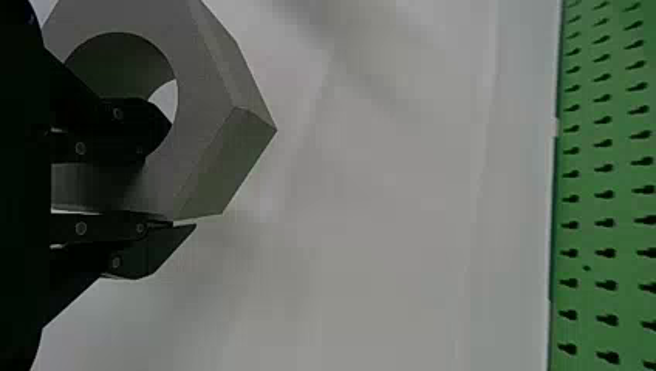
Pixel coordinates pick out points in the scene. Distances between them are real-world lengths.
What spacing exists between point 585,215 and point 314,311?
1.645ft

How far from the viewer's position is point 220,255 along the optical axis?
11.56 inches

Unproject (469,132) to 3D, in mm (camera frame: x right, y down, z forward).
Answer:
(212, -86, 505)

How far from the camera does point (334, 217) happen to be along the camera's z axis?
360mm

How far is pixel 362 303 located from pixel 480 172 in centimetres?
28.1

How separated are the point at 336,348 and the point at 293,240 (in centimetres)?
11.8

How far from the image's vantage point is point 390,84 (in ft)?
1.434

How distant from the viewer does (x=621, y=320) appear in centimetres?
46.1

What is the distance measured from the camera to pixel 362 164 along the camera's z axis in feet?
1.284

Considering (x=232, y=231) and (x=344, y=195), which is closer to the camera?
(x=232, y=231)

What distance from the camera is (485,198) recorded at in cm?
49.8

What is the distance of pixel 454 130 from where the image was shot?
488 mm

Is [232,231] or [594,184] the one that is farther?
[594,184]

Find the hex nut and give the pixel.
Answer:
(220,158)

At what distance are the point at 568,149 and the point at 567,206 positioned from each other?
11.8 centimetres

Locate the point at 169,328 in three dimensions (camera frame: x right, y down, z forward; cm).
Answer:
(-12.8, 11.2, 26.5)

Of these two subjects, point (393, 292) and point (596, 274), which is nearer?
point (393, 292)

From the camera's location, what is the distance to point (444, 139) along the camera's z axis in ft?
1.554
